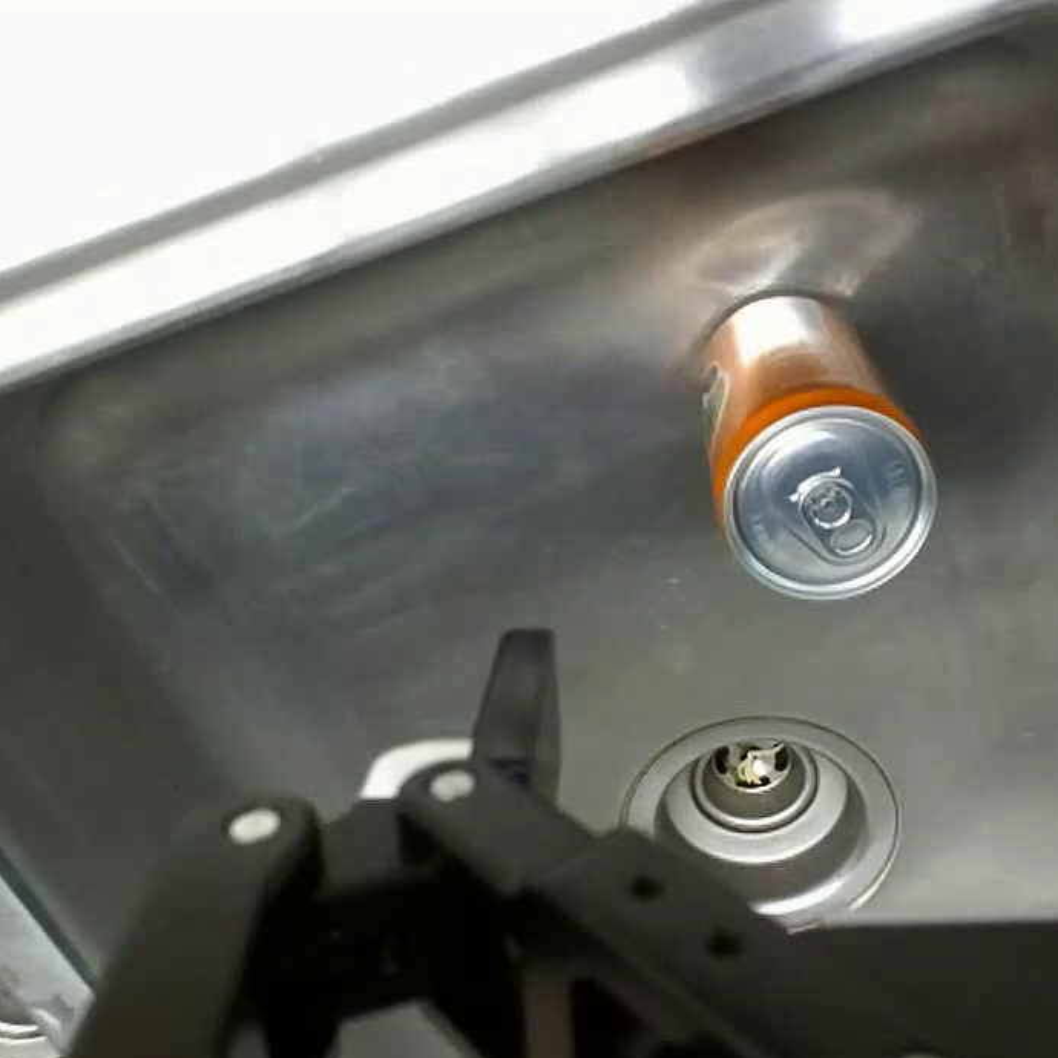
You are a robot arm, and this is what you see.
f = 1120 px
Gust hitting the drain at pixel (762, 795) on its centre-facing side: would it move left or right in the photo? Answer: Right
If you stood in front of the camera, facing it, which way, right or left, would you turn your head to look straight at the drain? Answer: Left
